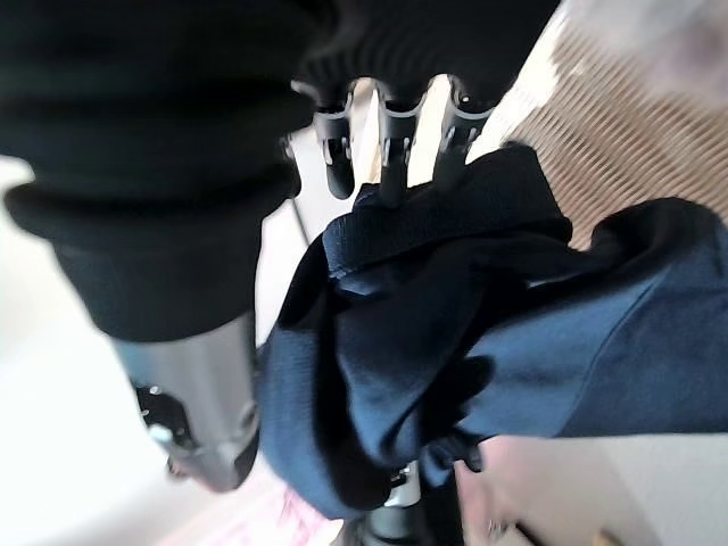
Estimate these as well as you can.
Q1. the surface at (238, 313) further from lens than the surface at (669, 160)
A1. No.

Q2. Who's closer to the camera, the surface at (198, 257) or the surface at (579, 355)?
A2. The surface at (198, 257).

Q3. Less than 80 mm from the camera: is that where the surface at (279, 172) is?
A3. Yes.

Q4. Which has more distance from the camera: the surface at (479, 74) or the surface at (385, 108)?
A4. The surface at (385, 108).

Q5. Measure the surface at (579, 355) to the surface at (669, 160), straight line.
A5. 260 mm.

